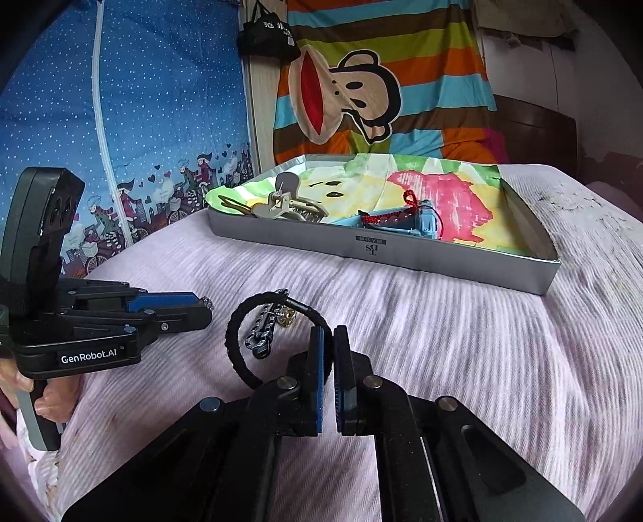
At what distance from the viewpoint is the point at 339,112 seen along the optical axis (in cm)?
113.2

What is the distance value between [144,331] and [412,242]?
18.2cm

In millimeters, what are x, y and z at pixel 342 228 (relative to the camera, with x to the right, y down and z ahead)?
(14, -32, 184)

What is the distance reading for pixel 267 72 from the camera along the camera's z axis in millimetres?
1049

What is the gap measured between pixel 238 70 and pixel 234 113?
0.871ft

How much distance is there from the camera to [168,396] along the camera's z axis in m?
0.100

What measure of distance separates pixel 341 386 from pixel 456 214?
26.1cm

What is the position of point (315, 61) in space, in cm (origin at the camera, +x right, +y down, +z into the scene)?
(-4.7, -123.9, 107.1)

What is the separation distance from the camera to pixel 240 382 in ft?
0.386

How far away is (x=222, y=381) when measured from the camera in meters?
0.116

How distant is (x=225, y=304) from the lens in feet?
0.538

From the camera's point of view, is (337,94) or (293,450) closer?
(293,450)

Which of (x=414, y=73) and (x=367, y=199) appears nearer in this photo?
(x=367, y=199)

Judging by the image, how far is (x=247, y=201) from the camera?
29.6 cm

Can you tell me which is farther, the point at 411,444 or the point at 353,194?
the point at 353,194

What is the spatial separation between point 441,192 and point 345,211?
5.81 inches

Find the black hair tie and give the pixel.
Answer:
(234, 329)

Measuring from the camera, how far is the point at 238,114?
94.9 cm
